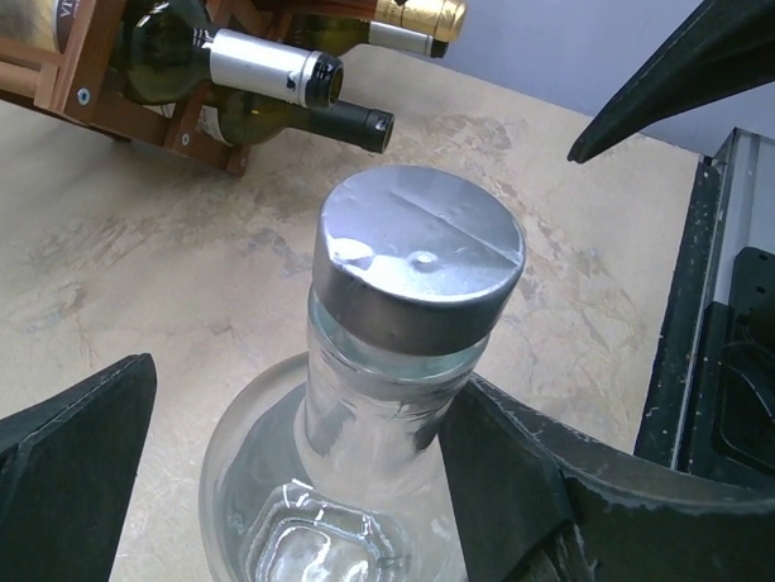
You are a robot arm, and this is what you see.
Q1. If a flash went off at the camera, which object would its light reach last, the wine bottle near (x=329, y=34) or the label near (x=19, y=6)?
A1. The wine bottle

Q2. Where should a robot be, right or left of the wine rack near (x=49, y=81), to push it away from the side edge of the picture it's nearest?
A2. Left

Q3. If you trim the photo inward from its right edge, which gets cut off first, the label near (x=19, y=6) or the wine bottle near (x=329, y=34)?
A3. The wine bottle

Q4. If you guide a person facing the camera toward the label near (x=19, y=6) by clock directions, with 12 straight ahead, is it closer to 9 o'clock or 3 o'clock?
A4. 3 o'clock

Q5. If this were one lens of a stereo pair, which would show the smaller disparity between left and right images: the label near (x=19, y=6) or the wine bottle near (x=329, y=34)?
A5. The wine bottle

